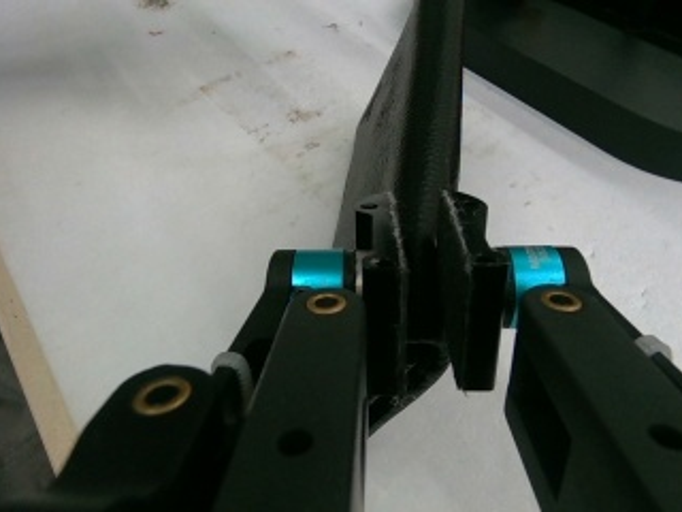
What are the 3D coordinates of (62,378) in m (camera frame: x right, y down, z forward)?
(-0.113, 0.050, 0.197)

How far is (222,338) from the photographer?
203 millimetres

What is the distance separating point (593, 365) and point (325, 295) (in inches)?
1.71

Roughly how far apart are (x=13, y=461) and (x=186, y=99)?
244 millimetres

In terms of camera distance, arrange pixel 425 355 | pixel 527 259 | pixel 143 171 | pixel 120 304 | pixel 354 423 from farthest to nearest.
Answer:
pixel 143 171
pixel 120 304
pixel 425 355
pixel 527 259
pixel 354 423

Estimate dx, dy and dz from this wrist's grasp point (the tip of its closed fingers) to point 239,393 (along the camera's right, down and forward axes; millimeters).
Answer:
(-33, 12, -41)

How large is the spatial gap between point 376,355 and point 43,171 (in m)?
0.262

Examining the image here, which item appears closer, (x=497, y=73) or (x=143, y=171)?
(x=143, y=171)

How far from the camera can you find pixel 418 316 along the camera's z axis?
0.350ft

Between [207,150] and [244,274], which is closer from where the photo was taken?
[244,274]

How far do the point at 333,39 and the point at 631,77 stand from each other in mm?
216

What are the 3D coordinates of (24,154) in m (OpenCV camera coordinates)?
(-0.185, -0.060, 0.286)

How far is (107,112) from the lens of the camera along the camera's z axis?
0.308m

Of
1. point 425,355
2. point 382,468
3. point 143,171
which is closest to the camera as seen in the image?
point 425,355

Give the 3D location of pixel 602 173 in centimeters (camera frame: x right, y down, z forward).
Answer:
(14.8, -4.6, 25.0)

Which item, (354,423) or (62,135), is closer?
(354,423)

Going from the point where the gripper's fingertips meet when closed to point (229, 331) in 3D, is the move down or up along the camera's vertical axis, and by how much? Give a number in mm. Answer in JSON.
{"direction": "down", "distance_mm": 24}

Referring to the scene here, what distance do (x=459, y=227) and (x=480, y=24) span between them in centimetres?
32.6

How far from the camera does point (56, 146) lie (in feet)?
0.949

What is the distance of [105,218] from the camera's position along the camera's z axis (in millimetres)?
250

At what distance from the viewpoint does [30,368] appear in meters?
0.202

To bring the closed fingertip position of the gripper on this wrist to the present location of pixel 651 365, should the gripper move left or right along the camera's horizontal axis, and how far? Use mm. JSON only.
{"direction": "right", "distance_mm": 24}

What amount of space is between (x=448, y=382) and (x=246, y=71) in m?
0.257

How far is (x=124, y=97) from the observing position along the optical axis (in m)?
0.318

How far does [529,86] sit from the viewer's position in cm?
28.2

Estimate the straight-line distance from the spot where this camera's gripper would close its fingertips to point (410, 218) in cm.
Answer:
1.9

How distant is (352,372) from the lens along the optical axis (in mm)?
62
